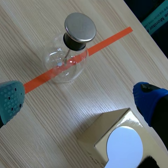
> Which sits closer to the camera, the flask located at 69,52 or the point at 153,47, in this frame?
flask located at 69,52
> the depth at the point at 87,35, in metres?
0.203
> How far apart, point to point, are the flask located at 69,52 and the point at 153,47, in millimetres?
370
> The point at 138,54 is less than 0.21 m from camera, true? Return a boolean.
false
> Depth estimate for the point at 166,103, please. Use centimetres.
7.8
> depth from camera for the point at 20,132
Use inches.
10.8
